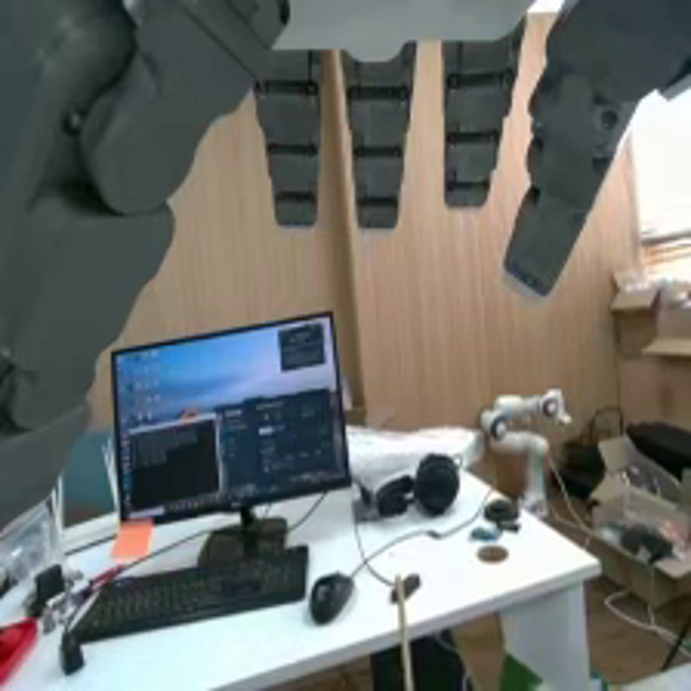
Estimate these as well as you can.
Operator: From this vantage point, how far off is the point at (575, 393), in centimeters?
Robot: 299.9 centimeters.
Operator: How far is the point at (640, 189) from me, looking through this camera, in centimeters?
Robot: 305.3 centimeters.
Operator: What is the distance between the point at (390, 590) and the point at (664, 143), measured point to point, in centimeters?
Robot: 325.0 centimeters.
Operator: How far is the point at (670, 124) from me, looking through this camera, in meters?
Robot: 2.818 meters.
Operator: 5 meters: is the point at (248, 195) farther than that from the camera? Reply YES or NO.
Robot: NO.
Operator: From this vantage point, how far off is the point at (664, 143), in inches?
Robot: 112.6 inches.
